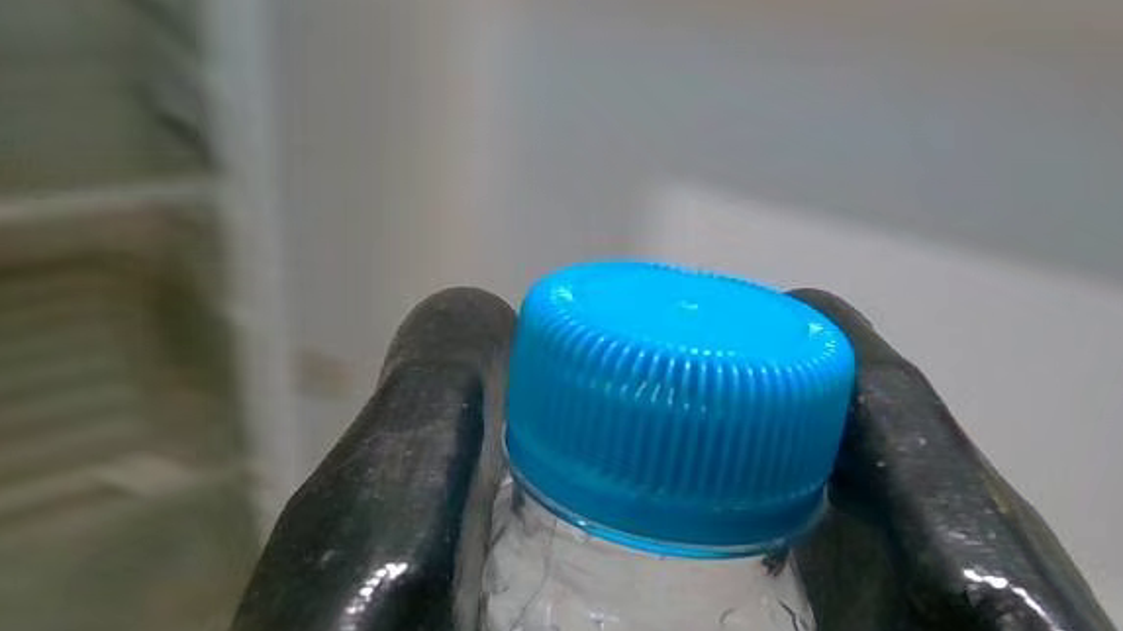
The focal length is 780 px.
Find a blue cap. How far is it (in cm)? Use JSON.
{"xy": [679, 396], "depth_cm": 6.0}
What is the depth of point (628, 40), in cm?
21.3
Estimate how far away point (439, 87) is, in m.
0.232
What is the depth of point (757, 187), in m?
0.217
